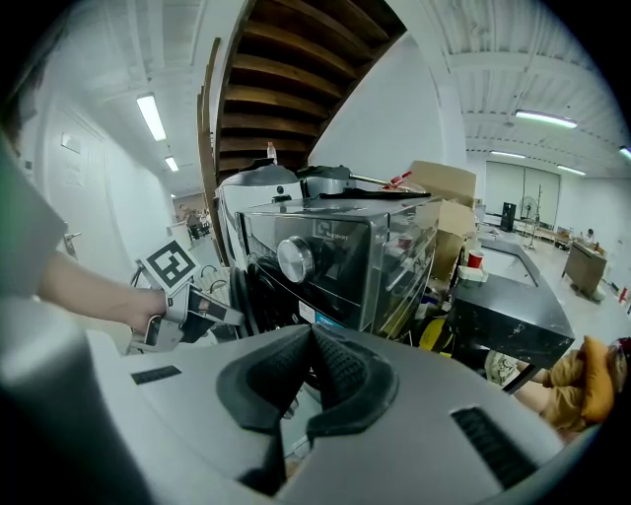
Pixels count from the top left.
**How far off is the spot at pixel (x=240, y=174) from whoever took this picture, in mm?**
811 millimetres

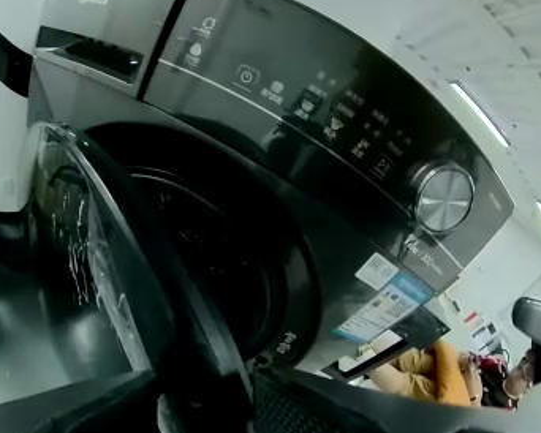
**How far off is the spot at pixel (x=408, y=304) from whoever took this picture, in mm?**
270 millimetres

